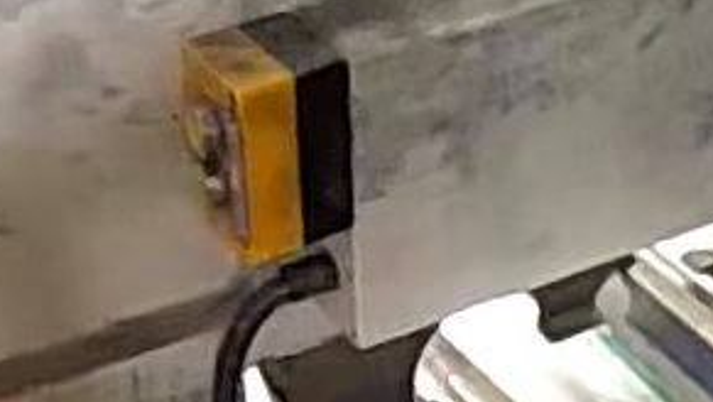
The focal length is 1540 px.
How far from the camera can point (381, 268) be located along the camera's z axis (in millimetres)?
855

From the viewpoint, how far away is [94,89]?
32.73 inches

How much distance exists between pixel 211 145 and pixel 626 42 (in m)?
0.239

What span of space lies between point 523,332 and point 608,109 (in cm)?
28.8

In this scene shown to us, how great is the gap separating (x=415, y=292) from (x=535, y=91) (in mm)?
131

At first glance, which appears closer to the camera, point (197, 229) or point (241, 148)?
point (241, 148)

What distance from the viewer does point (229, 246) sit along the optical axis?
0.910 metres

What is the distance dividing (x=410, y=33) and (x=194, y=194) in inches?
6.75

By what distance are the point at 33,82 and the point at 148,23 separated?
0.231ft

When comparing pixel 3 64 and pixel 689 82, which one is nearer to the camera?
pixel 3 64

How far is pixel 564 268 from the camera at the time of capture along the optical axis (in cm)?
93.1

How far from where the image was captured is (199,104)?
779 mm

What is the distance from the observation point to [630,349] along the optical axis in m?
1.184

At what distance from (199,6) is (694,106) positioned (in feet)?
0.965

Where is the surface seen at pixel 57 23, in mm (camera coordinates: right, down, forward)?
(-158, -94, 802)

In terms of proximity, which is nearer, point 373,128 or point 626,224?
point 373,128

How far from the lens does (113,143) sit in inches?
33.65

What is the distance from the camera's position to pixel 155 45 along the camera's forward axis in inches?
32.79

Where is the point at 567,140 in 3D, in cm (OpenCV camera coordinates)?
(11.7, -3.4, 88.5)

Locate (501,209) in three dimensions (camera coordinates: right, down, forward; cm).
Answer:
(8.1, 0.5, 88.4)

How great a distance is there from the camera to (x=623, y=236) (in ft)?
3.083
